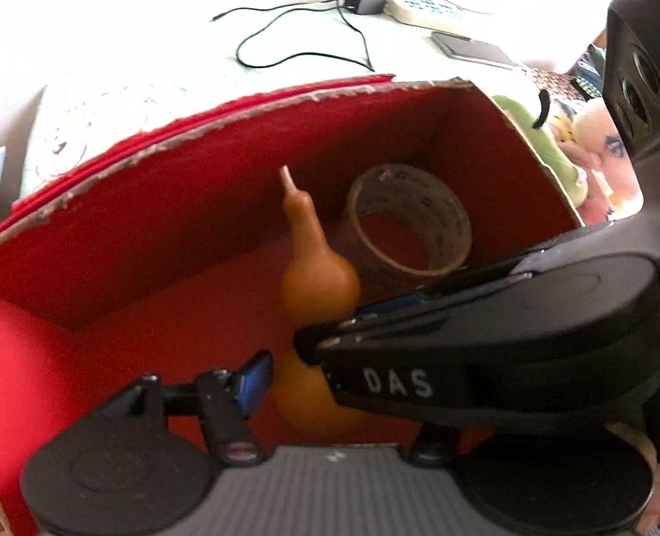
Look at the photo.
(1) Which is farther away in this picture, the red cardboard box @ (189,233) or the dark charger block @ (363,3)?
Solution: dark charger block
(2) how far away is the pale mint bedsheet @ (163,55) from the camera in this shot
Report lengths in millimeters.
Solution: 314
(3) depth of the dark phone @ (474,48)
Report lengths in millimeters.
Solution: 425
(4) Depth estimate for the spot at pixel (157,189), please. Report lengths in millimeters.
Solution: 123
